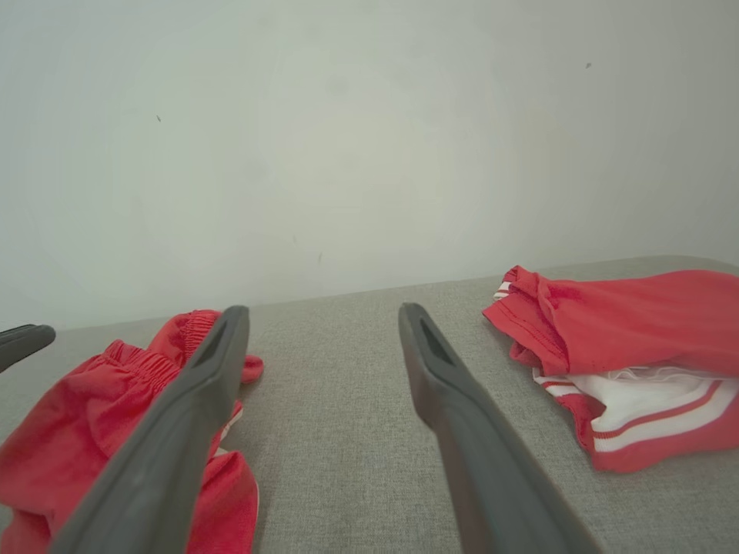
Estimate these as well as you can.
(1) From the camera, how far is pixel [376, 250]? A rough figure will do.
Solution: 587 millimetres
(2) Work out whether pixel [540, 106] or pixel [468, 451] is the more distant one.
Solution: Pixel [540, 106]
(3) Pixel [302, 145] is less than 200 millimetres from camera, true? Write 1 for yes and 0 for no.
Solution: 0
(4) So how far away from us is pixel [526, 397] in this picture? A rough figure will do.
Solution: 250 millimetres
(5) What is the distance between pixel [302, 145] and pixel [376, 250], measured point to point? A rough figure will do.
Solution: 183 millimetres
(6) So how far is pixel [526, 397] from pixel [468, 451]? A rough figure will do.
Solution: 205 millimetres
(7) Please report the distance between the lens and pixel [195, 408]. A rough figure will do.
Solution: 72 millimetres
(8) What depth would a depth sensor at the camera report for pixel [77, 91]? A rough figure will do.
Solution: 514 millimetres
